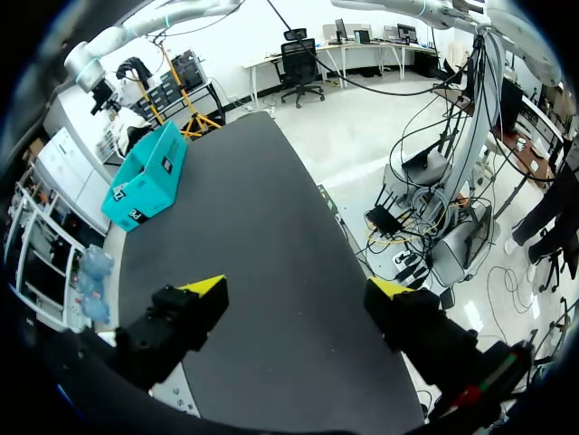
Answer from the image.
Give me the range from the camera to the point at (452, 174).
=> ~64.1 centimeters
Which is farther from the spot the photo was taken from, the point at (204, 130) or the point at (171, 263)?
=> the point at (204, 130)
How far apart, point to point, are the point at (452, 174) and the point at (409, 224)?
=> ~39.9 centimeters
What's the distance to the point at (242, 287) from the camera position?
=> ~33.5 centimeters
